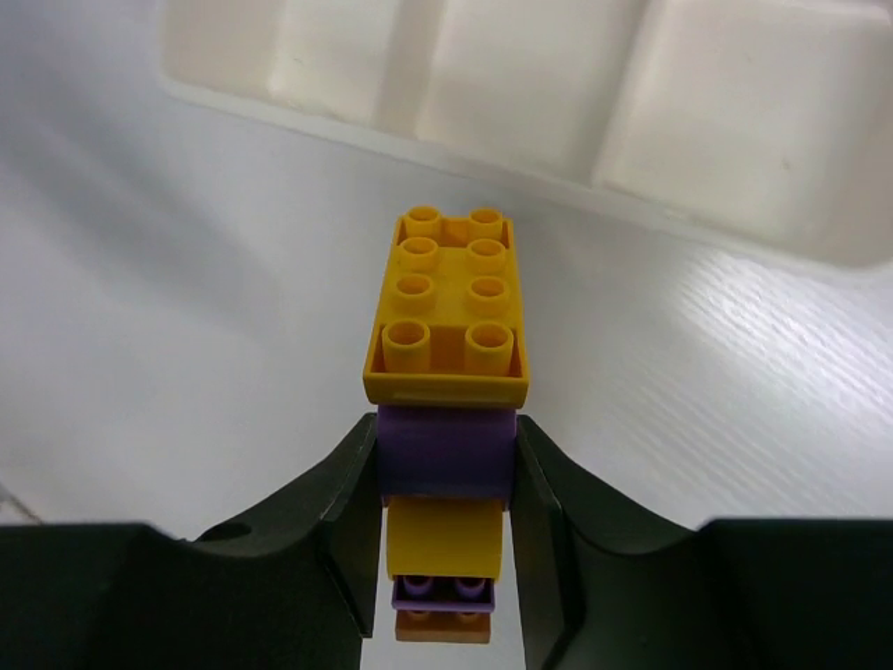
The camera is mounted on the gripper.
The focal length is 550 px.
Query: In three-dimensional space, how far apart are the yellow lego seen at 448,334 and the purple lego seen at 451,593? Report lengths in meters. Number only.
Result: 0.092
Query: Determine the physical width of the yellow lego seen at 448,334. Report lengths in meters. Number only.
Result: 0.032
